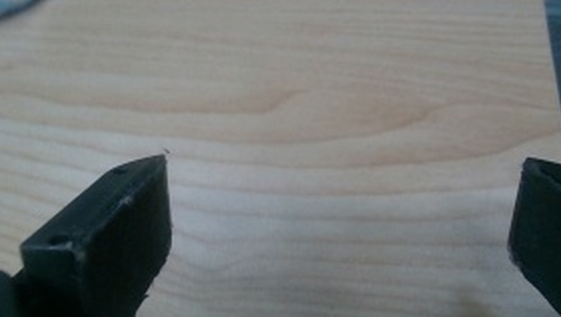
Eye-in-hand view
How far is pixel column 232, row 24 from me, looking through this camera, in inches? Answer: Around 7.8 inches.
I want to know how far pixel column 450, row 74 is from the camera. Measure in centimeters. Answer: Looks like 16.2 centimeters.
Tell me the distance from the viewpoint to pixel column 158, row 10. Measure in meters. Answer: The depth is 0.215 meters.
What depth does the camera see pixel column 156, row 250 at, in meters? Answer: The camera is 0.088 meters from pixel column 156, row 250.
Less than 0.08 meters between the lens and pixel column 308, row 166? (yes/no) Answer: No
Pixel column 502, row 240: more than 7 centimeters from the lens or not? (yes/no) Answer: Yes
